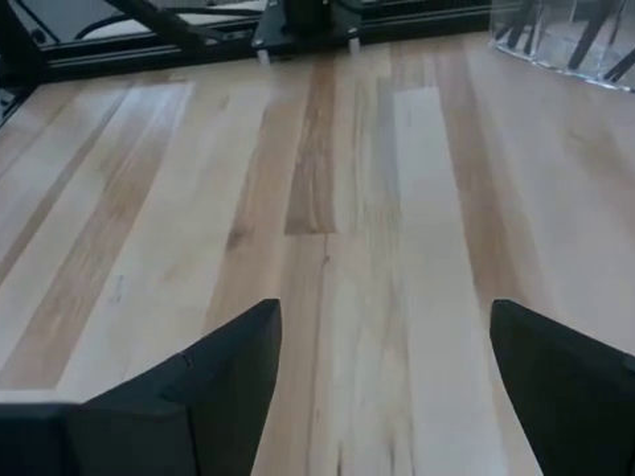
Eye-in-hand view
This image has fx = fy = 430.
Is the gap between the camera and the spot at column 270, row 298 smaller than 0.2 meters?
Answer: No
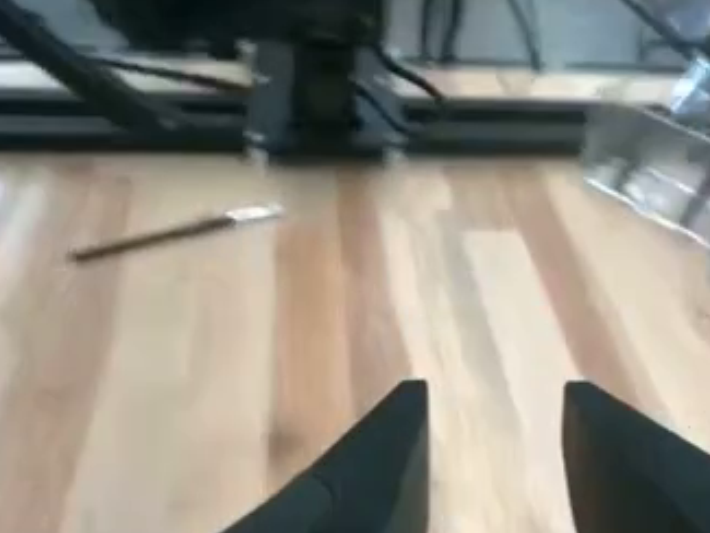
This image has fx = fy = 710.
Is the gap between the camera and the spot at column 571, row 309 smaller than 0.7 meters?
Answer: Yes
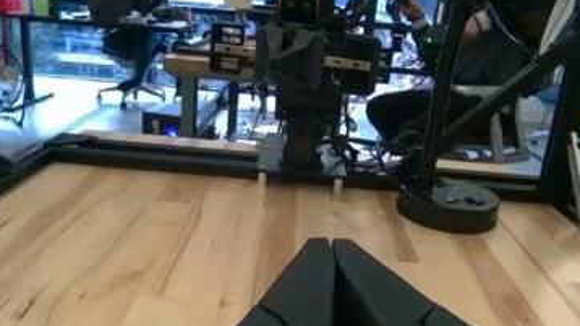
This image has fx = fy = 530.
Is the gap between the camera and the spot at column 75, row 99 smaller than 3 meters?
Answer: No
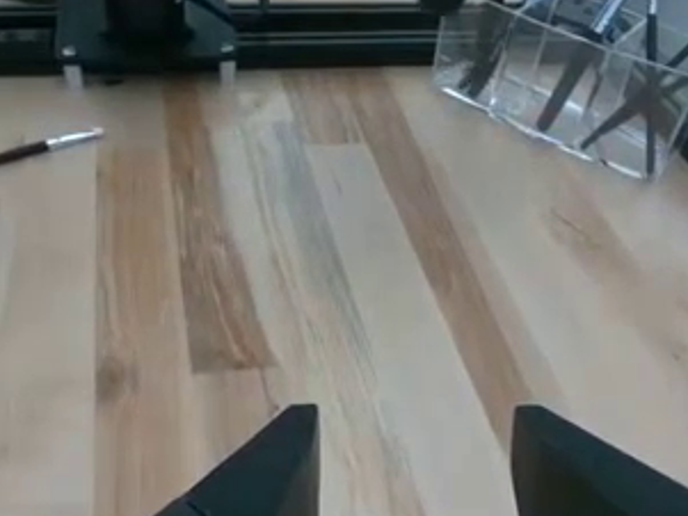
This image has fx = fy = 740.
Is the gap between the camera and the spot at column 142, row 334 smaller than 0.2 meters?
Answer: No
